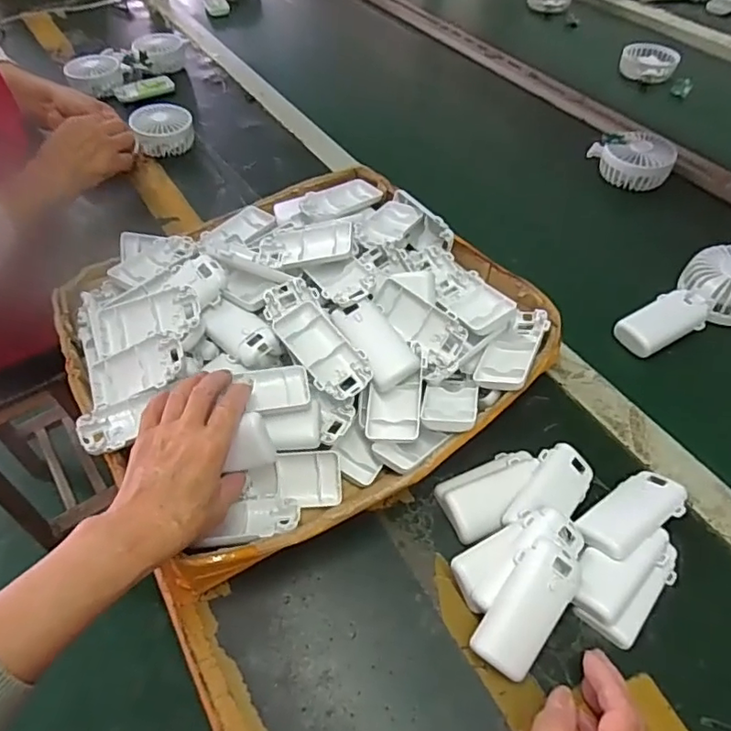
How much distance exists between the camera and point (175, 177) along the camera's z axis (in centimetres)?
79.6

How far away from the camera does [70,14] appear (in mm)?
1164

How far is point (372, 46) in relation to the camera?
154.6cm

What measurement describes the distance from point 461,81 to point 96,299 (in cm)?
136.9

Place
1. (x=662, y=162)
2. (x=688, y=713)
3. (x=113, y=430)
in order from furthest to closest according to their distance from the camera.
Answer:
(x=662, y=162), (x=113, y=430), (x=688, y=713)

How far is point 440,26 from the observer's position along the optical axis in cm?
110.0

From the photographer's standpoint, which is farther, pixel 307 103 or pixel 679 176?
pixel 307 103

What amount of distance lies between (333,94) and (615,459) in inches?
55.90

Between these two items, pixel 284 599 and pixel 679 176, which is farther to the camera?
pixel 679 176

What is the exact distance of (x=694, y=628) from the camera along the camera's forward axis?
418 millimetres

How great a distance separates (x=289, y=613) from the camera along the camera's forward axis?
1.390 feet

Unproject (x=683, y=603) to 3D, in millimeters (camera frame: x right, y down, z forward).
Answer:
(236, 176, 427)

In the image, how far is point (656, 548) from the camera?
0.434 metres

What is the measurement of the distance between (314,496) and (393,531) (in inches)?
2.81

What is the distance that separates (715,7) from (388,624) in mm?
1287

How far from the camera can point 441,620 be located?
41.7 cm

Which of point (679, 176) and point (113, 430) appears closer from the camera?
point (113, 430)

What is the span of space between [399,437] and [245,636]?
192 millimetres

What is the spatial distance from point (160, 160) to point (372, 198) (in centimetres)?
36.7

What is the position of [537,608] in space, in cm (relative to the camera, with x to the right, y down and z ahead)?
(11.8, 16.7, 39.2)

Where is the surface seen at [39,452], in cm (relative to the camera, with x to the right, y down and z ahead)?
(-70.8, 18.8, 120.3)

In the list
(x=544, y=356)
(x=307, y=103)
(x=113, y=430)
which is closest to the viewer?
(x=113, y=430)

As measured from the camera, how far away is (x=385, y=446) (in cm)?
48.2
